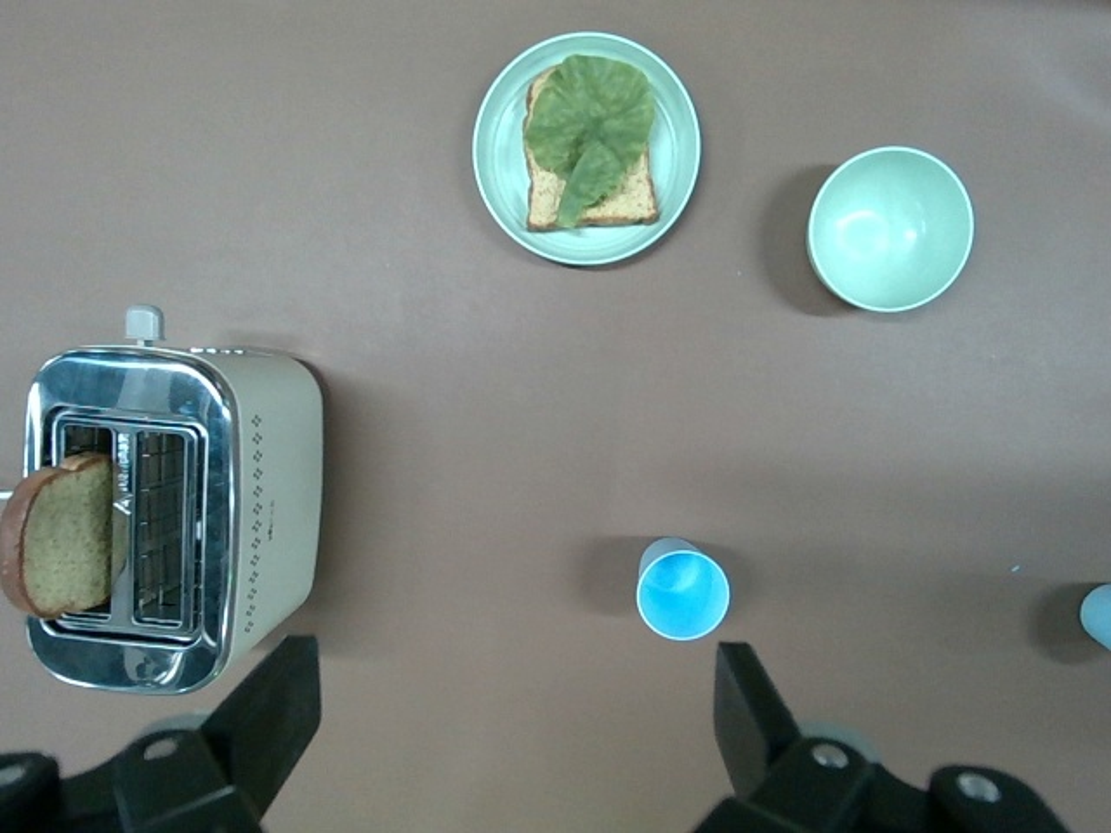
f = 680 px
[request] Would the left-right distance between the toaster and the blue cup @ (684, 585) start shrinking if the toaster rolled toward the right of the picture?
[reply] Yes
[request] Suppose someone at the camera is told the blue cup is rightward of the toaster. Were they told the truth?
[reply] Yes
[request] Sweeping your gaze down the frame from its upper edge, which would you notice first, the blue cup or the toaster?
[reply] The toaster
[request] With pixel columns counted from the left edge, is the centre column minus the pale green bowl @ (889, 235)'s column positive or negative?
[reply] Negative
